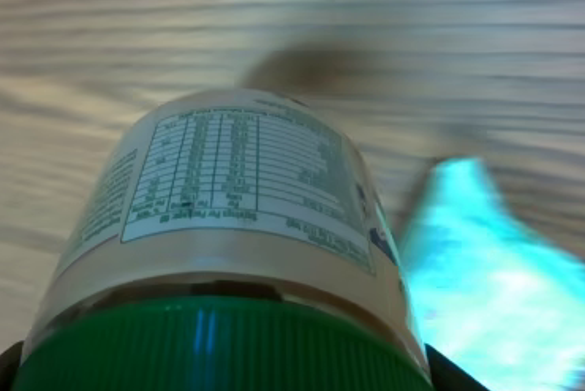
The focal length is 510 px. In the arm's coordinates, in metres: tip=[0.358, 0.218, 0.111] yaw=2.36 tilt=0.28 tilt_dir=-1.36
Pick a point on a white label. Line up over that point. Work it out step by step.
White label: pixel (245, 173)
Where the gripper would land: (300, 191)
Offset right in the picture ≈ 0.003 m
Offset up in the picture ≈ 0.038 m
Picture right, in the arm's axes = (cos(yaw), sin(yaw)) = (cos(2.36), sin(2.36)) = (-0.710, 0.704)
Picture up, in the arm's axes = (-sin(yaw), cos(yaw)) = (-0.704, -0.710)
Move = offset right × picture right + offset up × picture up = 0.003 × (-0.710, 0.704) + 0.038 × (-0.704, -0.710) = (-0.029, -0.025) m
Target = tip + move = (0.358, 0.218) + (-0.029, -0.025) = (0.329, 0.193) m
Distance to move = √((-0.029)² + (-0.025)²) = 0.038 m
Lined up to begin with (within 0.02 m)? 0.038 ≥ 0.02, so no
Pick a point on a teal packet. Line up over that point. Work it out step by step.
Teal packet: pixel (524, 317)
Where the gripper would land: (300, 191)
Offset right in the picture ≈ 0.078 m
Offset up in the picture ≈ -0.029 m
Picture right, in the arm's axes = (cos(yaw), sin(yaw)) = (cos(2.36), sin(2.36)) = (-0.710, 0.704)
Picture up, in the arm's axes = (-sin(yaw), cos(yaw)) = (-0.704, -0.710)
Move = offset right × picture right + offset up × picture up = 0.078 × (-0.710, 0.704) + (-0.029) × (-0.704, -0.710) = (-0.035, 0.076) m
Target = tip + move = (0.358, 0.218) + (-0.035, 0.076) = (0.323, 0.294) m
Distance to move = √((-0.035)² + 0.076²) = 0.084 m
Lined up to begin with (within 0.02 m)? 0.084 ≥ 0.02, so no
